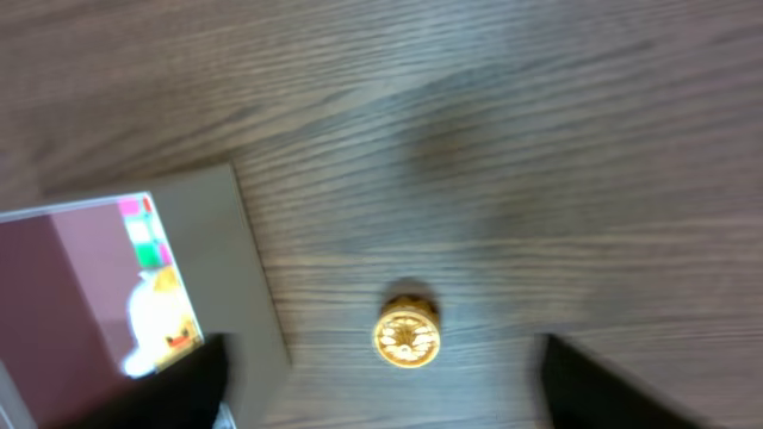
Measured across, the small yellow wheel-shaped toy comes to 4.9 centimeters.
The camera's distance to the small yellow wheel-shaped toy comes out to 29.1 centimeters.
